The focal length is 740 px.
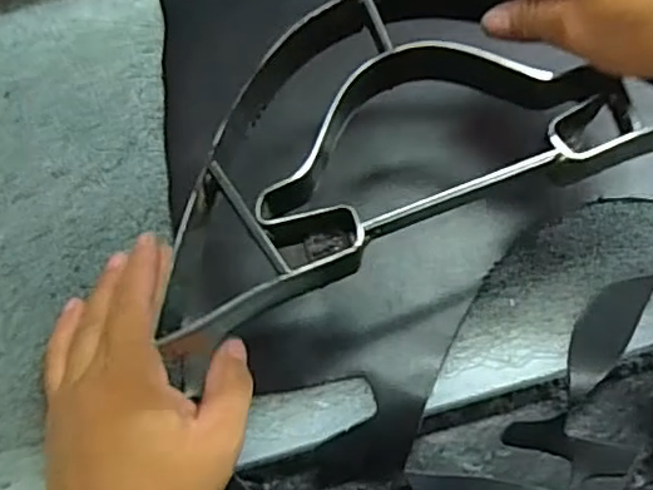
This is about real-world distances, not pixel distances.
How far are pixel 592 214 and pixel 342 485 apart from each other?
0.665ft

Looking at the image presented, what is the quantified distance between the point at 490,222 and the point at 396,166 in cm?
6.5

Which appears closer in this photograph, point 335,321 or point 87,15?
point 335,321

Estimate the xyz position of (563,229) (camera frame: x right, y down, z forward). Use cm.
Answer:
(13.2, -0.8, 40.0)

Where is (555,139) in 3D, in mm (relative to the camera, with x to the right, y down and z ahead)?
(99, -46, 310)

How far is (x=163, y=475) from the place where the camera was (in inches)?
12.89

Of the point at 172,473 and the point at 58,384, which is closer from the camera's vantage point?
the point at 172,473

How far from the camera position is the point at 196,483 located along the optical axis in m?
0.34

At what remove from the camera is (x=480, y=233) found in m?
0.41

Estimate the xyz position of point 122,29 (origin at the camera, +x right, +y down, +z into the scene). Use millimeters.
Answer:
(-126, -134, 463)

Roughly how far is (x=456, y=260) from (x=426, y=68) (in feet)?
0.37

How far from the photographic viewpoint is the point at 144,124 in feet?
1.46

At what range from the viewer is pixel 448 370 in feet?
1.25

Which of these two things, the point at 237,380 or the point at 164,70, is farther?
the point at 164,70

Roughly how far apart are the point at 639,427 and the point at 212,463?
23.0 cm

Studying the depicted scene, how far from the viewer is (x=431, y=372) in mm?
382

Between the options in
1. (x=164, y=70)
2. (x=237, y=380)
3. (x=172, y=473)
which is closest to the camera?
(x=172, y=473)

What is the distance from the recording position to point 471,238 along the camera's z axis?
1.334 feet

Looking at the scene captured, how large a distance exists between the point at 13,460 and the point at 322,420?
157mm

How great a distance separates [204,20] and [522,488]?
0.33 metres

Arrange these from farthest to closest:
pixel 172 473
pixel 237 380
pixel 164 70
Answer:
pixel 164 70 → pixel 237 380 → pixel 172 473

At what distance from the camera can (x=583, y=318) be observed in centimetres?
38.2

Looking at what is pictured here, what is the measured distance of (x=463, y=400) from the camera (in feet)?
1.24
